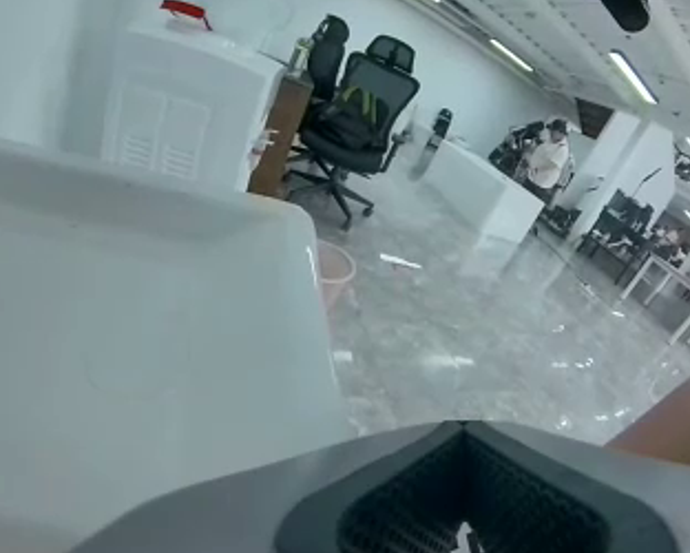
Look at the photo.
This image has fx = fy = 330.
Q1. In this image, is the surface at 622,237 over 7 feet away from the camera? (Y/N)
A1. Y

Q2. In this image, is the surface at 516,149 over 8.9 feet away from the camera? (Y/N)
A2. Y

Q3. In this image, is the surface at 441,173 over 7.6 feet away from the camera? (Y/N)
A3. Y

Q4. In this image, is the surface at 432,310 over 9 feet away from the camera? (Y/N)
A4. N

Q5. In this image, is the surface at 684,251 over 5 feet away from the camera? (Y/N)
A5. Y

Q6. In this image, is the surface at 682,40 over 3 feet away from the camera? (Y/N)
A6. Y

